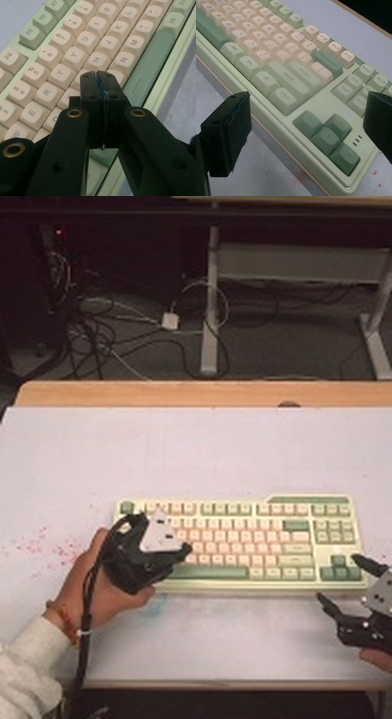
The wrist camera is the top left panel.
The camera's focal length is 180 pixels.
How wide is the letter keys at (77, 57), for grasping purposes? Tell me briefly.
Somewhere near 1.7 cm.
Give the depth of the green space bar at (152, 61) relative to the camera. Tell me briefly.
Approximately 13.6 cm.
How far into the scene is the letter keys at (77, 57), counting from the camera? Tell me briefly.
14.4 cm from the camera.
